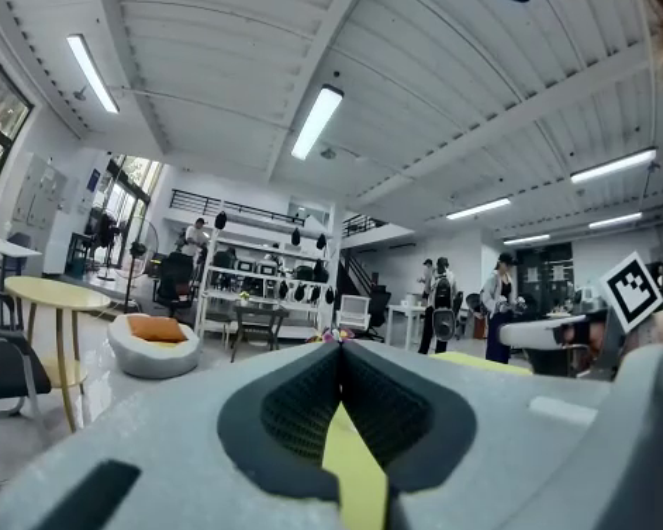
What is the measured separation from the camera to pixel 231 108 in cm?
205.7

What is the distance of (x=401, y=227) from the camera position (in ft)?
15.793

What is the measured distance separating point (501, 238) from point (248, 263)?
6412mm

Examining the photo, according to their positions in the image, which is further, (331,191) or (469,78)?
(331,191)

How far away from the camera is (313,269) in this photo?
3479 millimetres

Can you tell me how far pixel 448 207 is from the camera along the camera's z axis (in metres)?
4.055

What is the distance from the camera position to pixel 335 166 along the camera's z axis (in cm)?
321.8

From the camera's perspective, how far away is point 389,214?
179.43 inches

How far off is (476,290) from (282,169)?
5.227 m

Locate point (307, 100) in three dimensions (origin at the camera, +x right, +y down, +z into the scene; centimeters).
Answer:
(-27.9, -178.5, 190.7)

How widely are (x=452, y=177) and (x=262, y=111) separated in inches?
117.47

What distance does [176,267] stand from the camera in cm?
289.6

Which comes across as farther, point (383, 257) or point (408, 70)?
point (383, 257)

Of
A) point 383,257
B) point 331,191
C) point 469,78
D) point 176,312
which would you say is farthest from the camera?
point 383,257

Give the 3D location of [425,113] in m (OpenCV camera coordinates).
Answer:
(1.024, -1.631, 1.829)

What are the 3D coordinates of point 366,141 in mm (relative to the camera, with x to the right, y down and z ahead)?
(463, -1638, 2500)

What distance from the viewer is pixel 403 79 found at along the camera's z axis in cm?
147.1

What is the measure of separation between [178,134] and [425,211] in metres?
5.018

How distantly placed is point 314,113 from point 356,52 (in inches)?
26.25

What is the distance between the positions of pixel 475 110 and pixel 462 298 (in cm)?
419.7

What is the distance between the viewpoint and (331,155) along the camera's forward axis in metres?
2.333

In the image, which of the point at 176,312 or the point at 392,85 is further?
the point at 176,312

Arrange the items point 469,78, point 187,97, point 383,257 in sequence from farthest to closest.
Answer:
point 383,257
point 187,97
point 469,78
